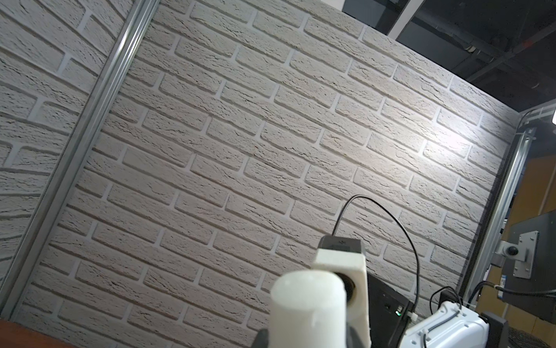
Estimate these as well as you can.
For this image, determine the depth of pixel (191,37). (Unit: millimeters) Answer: 699 millimeters
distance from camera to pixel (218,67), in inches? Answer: 27.1 inches
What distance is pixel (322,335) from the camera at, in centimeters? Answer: 6.9 centimeters
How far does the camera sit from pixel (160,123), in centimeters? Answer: 68.7 centimeters
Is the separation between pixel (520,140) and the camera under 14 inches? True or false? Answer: false
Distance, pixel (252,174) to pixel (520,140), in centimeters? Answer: 73.2 centimeters
